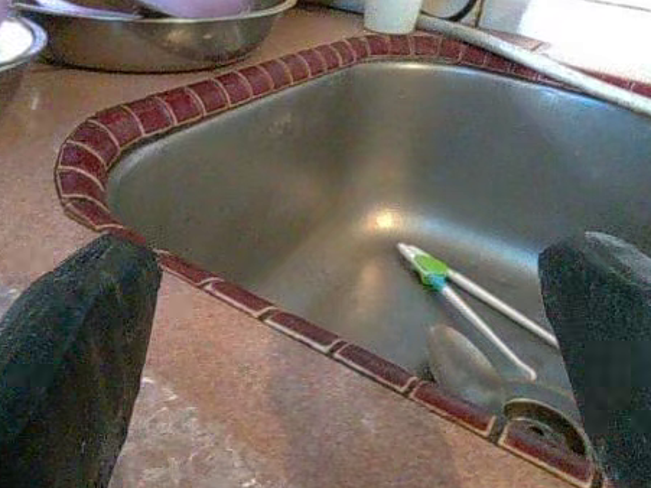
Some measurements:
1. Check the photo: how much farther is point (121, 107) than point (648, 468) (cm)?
roughly 17.0 cm
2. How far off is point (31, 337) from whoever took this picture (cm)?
roughly 6.4 cm
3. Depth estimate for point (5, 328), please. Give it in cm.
roughly 6.6 cm
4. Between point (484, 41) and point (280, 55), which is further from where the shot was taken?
point (484, 41)
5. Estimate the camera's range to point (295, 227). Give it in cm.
roughly 38.3 cm
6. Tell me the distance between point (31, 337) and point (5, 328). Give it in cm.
roughly 0.4 cm
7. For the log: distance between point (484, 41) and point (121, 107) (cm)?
roughly 26.8 cm
